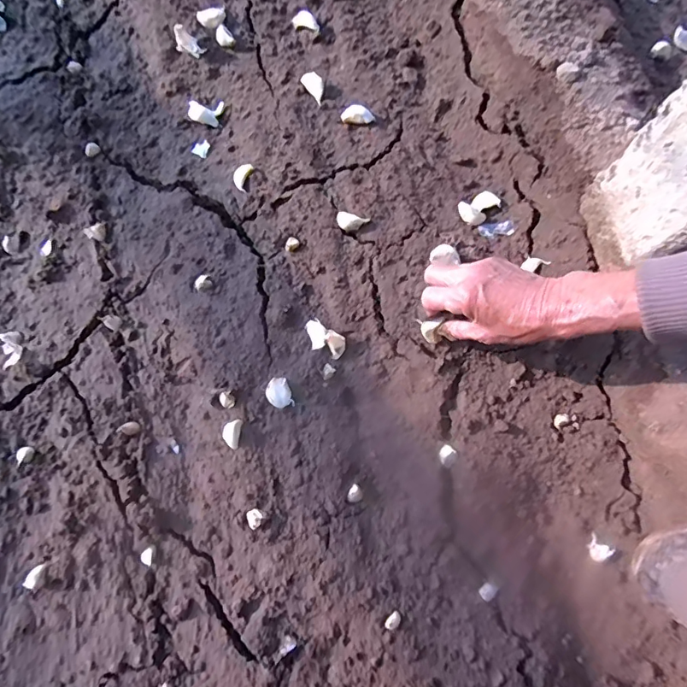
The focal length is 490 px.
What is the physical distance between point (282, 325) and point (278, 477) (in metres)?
0.164

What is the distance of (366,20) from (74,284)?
0.520 meters

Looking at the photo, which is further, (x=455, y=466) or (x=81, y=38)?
(x=81, y=38)

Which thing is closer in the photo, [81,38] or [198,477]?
[198,477]

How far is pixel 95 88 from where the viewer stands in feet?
2.152

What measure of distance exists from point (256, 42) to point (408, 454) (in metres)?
0.576

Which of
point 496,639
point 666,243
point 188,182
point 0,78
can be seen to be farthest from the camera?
point 0,78

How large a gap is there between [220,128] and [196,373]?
1.058 feet

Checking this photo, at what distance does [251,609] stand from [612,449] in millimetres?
392

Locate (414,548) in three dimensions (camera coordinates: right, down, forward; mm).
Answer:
(72, 208, 495)

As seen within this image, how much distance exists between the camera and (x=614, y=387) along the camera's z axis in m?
0.493

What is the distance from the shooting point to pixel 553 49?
57.2cm

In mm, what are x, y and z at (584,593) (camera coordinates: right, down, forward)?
(239, 249, 486)

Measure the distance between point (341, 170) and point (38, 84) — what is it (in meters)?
0.437

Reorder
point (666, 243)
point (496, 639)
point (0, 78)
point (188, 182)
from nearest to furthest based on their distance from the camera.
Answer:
1. point (666, 243)
2. point (496, 639)
3. point (188, 182)
4. point (0, 78)

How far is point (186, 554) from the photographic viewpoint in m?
0.500

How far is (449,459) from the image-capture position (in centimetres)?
50.2

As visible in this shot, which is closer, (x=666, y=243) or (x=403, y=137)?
(x=666, y=243)

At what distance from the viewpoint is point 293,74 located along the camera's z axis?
64.7 centimetres

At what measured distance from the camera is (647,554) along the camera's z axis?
0.428 meters

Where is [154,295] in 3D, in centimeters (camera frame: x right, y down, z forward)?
(-22.3, -5.7, 57.4)

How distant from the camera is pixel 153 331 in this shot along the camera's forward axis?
565 mm

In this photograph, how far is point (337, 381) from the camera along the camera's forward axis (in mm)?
537
